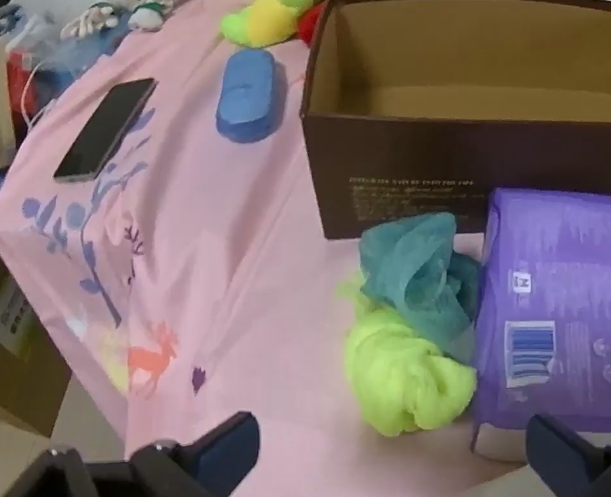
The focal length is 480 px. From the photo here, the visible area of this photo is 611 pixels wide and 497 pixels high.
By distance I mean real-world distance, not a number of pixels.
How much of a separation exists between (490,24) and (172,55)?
413 mm

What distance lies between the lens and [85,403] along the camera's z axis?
1.166 meters

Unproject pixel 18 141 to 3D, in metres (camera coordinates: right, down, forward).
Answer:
(-0.409, -0.157, 0.576)

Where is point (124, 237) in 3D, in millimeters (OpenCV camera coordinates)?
(-166, -13, 415)

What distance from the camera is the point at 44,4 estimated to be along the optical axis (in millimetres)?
790

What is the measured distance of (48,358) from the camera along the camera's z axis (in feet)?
3.733

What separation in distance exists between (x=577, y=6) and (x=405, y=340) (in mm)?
359

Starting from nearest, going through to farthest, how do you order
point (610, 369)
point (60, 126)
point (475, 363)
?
point (610, 369) → point (475, 363) → point (60, 126)

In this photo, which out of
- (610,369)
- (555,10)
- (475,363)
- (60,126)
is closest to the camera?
(610,369)

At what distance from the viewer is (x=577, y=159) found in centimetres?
24.3

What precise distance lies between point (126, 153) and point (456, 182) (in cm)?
36.7

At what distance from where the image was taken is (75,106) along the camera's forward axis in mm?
566

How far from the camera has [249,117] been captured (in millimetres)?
438

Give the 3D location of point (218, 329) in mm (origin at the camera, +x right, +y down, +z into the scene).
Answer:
(-59, 53, 317)

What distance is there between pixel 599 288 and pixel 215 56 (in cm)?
51.7

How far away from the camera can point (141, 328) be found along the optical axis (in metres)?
0.397

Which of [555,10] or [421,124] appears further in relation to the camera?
[555,10]

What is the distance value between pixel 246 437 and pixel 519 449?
0.476 feet

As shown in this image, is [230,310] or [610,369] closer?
[610,369]

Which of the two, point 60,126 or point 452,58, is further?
point 60,126

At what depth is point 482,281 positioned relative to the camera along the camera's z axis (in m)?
0.244

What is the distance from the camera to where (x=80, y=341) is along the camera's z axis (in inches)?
20.42

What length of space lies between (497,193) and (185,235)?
0.829ft
